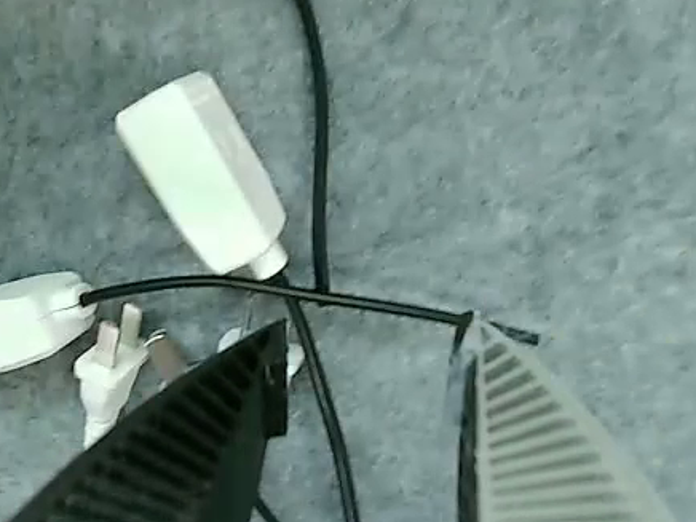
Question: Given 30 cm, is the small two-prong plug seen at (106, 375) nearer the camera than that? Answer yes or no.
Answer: yes

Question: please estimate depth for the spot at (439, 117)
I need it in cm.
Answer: approximately 19.0 cm

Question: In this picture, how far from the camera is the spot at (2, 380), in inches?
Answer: approximately 9.3 in

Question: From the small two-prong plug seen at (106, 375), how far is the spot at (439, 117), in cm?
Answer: approximately 11.8 cm

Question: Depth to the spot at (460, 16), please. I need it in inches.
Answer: approximately 7.2 in

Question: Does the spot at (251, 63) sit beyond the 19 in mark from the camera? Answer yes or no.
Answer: no

